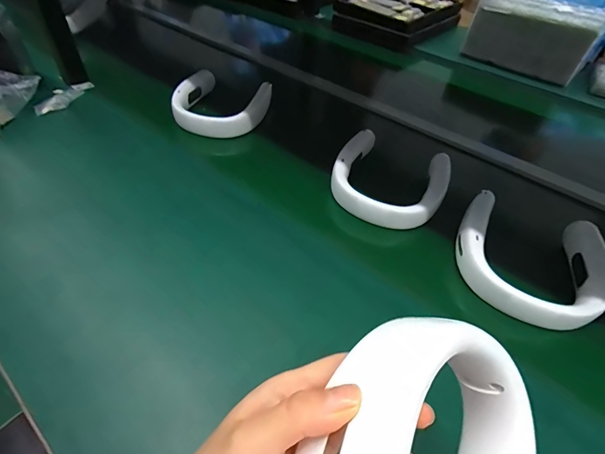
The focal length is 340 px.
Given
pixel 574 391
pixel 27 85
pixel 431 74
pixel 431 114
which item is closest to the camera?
pixel 574 391

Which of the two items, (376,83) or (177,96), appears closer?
(177,96)

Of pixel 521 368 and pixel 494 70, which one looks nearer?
pixel 521 368

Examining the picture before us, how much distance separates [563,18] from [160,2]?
2164 millimetres

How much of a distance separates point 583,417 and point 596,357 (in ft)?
0.234

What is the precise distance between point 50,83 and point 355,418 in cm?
85.2

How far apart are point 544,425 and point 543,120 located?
1.006 metres

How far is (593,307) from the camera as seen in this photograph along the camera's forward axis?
17.03 inches

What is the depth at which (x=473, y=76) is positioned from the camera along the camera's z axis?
1.151 metres

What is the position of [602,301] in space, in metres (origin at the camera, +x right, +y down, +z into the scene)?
(0.366, 0.092, 0.436)

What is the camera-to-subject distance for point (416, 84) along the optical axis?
4.460 ft

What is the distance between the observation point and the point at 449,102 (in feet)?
4.148

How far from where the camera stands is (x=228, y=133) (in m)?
0.682

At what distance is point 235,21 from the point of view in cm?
226.7

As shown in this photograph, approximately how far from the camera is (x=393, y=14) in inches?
47.30

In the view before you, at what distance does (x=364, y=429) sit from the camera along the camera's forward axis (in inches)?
5.73

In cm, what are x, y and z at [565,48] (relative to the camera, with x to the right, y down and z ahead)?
(72.3, -49.4, 97.9)

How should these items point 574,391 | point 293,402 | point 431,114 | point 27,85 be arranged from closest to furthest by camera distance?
point 293,402 → point 574,391 → point 27,85 → point 431,114

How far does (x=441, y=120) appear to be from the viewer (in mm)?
1346

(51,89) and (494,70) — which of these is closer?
(51,89)

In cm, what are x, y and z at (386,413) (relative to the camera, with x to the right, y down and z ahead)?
(3.6, 8.1, 14.9)

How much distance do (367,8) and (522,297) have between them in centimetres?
117.7

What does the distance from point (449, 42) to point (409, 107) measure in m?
0.286
